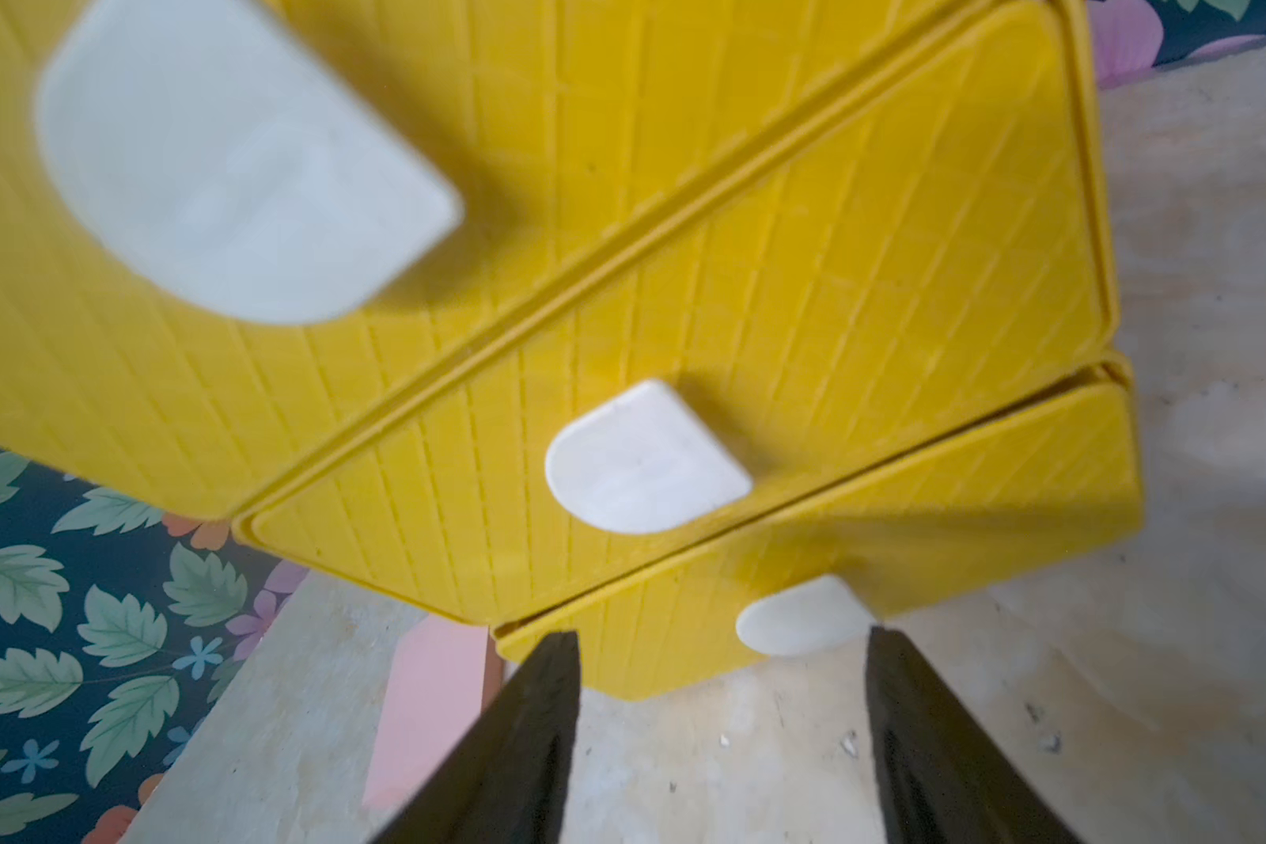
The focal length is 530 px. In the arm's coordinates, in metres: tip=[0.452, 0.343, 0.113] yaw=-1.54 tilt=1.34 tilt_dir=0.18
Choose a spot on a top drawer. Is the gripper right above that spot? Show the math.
Top drawer: at (579, 40)
Spot straight below the gripper: (896, 780)
Error right in the picture ≈ 0.032 m (measured in the arm's xy plane; from this camera angle, the point appears left of the landing spot)
Error up in the picture ≈ 0.035 m
Picture right, in the arm's axes = (cos(yaw), sin(yaw)) = (cos(-1.54), sin(-1.54)) = (0.031, -1.000)
Picture up, in the arm's axes = (-sin(yaw), cos(yaw)) = (1.000, 0.031)
Move = error right × picture right + error up × picture up = 0.032 × (0.031, -1.000) + 0.035 × (1.000, 0.031) = (0.036, -0.031) m
Goal = tip + move = (0.452, 0.343) + (0.036, -0.031) = (0.488, 0.312) m
Length of the move = √(0.036² + (-0.031)²) = 0.048 m
Lined up (within 0.02 m)? 0.048 ≥ 0.02, so no
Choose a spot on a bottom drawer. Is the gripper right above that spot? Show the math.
Bottom drawer: at (1022, 489)
Spot straight below the gripper: (896, 780)
Error right in the picture ≈ 0.059 m
Error up in the picture ≈ 0.038 m
Picture right, in the arm's axes = (cos(yaw), sin(yaw)) = (cos(-1.54), sin(-1.54)) = (0.031, -1.000)
Picture up, in the arm's axes = (-sin(yaw), cos(yaw)) = (1.000, 0.031)
Move = error right × picture right + error up × picture up = 0.059 × (0.031, -1.000) + 0.038 × (1.000, 0.031) = (0.040, -0.058) m
Goal = tip + move = (0.452, 0.343) + (0.040, -0.058) = (0.492, 0.285) m
Length of the move = √(0.040² + (-0.058)²) = 0.070 m
Lined up (within 0.02 m)? 0.070 ≥ 0.02, so no
